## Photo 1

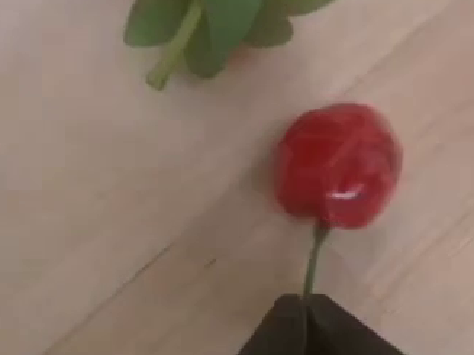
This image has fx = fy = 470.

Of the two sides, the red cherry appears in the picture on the right.
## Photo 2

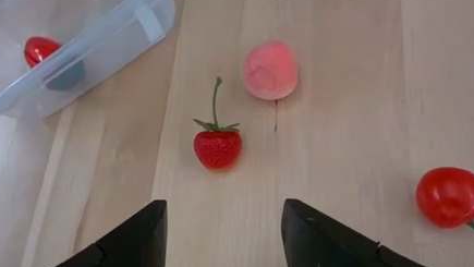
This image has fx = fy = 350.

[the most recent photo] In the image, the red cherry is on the left.
